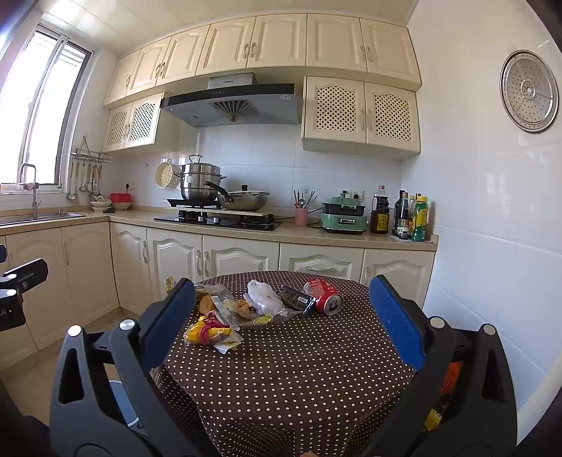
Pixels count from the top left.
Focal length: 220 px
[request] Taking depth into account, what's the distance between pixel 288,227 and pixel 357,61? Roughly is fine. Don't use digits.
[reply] Forty-four inches
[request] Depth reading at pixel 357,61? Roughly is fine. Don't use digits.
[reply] Forty inches
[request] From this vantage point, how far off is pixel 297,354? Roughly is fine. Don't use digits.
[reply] Twelve inches
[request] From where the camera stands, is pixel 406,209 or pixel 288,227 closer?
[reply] Pixel 406,209
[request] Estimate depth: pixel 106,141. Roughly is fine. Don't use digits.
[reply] Fifty-six inches
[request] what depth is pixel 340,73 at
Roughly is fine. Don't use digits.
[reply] Forty-three inches
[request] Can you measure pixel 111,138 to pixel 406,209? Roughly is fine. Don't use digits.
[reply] Ninety-two inches
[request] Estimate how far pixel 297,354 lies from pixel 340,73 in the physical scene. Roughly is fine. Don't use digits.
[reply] Fifty-four inches
